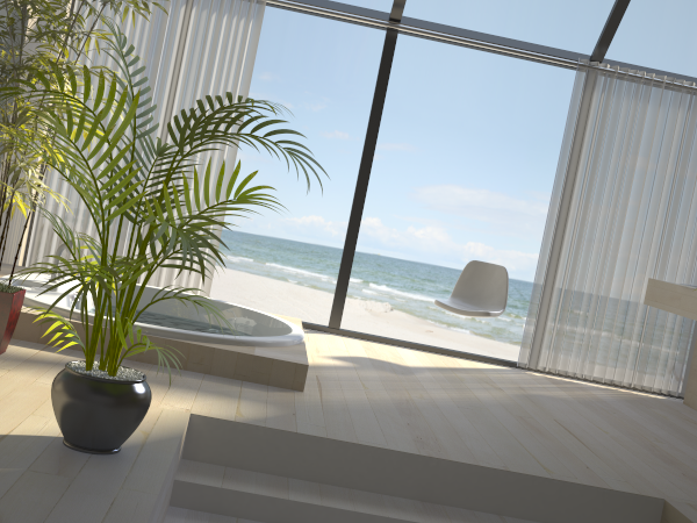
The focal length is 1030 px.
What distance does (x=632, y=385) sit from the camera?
6923 millimetres

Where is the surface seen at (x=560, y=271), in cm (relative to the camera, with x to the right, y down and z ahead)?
(141, 6, 683)

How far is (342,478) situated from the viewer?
388 centimetres

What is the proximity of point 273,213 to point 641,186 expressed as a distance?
10.7 meters

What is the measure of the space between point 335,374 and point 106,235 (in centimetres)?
241

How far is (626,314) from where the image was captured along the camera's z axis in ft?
22.5

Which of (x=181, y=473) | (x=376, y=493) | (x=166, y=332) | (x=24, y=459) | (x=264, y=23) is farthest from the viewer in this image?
(x=264, y=23)

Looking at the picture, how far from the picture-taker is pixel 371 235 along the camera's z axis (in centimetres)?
1713

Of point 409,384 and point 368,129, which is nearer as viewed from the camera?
point 409,384

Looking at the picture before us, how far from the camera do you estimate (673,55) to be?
16499 millimetres

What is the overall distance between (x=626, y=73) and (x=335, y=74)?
10557 millimetres

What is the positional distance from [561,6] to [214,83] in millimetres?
11469

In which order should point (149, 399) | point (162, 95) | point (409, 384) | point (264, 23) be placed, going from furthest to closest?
point (264, 23) > point (162, 95) > point (409, 384) > point (149, 399)

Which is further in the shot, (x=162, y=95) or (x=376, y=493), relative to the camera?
(x=162, y=95)

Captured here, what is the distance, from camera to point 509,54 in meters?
6.79

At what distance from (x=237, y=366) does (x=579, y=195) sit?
3079 millimetres

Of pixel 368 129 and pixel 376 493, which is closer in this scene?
pixel 376 493

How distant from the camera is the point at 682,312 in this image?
6148 mm

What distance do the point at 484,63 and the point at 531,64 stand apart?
760mm

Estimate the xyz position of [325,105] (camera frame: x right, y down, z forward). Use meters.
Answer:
(-0.37, -2.59, 16.94)

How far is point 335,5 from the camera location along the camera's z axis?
672 centimetres

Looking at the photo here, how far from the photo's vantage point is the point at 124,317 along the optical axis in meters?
3.07

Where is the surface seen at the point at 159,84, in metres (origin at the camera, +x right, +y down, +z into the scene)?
(-1.21, -1.14, 6.58)
